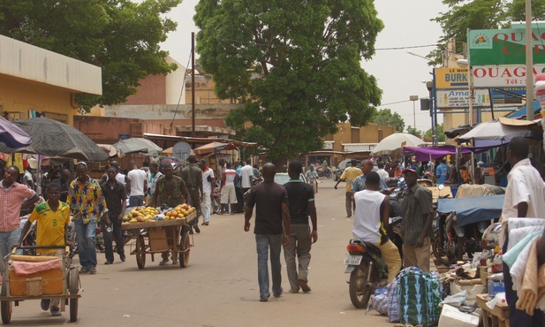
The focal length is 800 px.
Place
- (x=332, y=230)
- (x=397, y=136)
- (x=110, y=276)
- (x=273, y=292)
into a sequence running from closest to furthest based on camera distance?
(x=273, y=292), (x=110, y=276), (x=332, y=230), (x=397, y=136)

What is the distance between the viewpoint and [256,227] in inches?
447

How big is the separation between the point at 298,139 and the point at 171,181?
33.0m

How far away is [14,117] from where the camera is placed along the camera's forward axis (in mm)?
22516

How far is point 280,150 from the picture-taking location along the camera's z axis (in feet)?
159

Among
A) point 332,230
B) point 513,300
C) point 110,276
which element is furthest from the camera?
point 332,230

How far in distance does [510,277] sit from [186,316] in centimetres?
493

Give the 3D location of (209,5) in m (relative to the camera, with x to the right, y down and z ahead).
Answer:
(-4.01, -10.09, 51.06)

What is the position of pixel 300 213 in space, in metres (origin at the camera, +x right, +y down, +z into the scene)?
(0.42, 0.74, 11.78)

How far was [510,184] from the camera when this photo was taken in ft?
22.8

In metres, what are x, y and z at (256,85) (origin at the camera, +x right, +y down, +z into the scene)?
(-0.95, -4.66, 47.62)

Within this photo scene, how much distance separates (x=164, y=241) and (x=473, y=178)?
942cm

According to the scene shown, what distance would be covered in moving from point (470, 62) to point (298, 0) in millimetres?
28688

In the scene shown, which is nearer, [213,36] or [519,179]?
[519,179]

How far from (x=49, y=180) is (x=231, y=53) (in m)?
28.7

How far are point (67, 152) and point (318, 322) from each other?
293 inches

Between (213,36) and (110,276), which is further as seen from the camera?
(213,36)

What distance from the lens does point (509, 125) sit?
15.3 m

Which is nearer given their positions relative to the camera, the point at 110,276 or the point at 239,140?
the point at 110,276

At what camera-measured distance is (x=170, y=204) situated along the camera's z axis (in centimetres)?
1570

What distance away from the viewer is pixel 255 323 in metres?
9.38

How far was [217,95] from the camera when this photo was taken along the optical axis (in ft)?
169

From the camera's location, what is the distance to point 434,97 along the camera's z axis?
103ft
